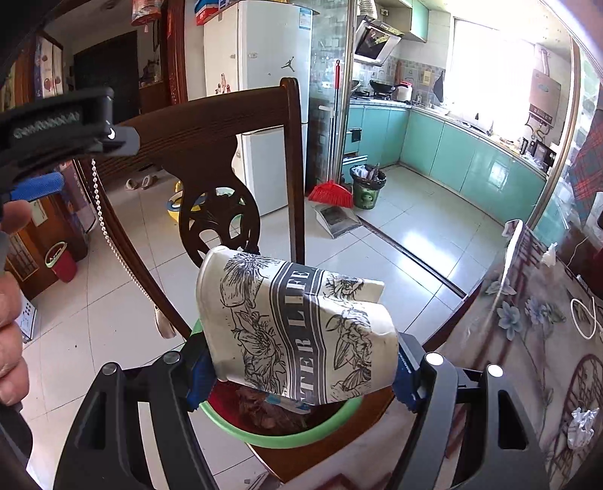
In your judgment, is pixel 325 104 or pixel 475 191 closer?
pixel 325 104

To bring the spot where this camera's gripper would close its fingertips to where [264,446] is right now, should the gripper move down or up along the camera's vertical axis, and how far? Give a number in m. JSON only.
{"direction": "down", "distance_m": 0.177}

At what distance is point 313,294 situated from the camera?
0.279 feet

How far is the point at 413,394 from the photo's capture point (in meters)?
0.06

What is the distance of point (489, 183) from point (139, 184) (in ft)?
12.51

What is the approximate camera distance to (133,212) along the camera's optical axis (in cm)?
169.7

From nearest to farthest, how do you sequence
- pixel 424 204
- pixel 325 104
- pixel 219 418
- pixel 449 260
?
pixel 219 418 → pixel 325 104 → pixel 449 260 → pixel 424 204

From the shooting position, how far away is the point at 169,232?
4.907 feet

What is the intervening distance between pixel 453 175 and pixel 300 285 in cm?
270.5

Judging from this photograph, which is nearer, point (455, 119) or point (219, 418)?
point (219, 418)

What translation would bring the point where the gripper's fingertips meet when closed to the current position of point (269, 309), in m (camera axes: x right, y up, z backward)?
(-0.013, 0.016, 0.044)

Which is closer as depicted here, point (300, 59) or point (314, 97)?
point (300, 59)

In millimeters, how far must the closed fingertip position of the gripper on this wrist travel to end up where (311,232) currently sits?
1413

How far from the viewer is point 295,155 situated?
1.447 feet

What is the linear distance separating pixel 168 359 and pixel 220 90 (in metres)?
1.55

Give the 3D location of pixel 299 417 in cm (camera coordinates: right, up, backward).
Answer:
(-0.5, -27.3, -32.0)

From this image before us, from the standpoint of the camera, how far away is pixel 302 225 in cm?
53.6

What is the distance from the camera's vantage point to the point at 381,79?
2.18 metres

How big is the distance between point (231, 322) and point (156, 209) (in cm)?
209.4

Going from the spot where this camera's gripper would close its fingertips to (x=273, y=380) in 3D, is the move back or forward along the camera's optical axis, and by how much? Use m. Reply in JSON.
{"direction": "back", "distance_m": 0.046}

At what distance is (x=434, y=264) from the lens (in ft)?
4.42

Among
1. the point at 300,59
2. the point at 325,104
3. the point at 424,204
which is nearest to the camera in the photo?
the point at 300,59

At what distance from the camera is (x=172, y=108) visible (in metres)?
0.26

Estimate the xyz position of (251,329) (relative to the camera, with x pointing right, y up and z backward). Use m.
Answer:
(-0.020, -0.029, -0.085)

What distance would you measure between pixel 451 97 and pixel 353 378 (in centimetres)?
322.5

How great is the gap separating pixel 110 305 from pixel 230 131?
1.34 metres

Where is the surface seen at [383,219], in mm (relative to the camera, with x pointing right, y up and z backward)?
(612, 258, -1666)
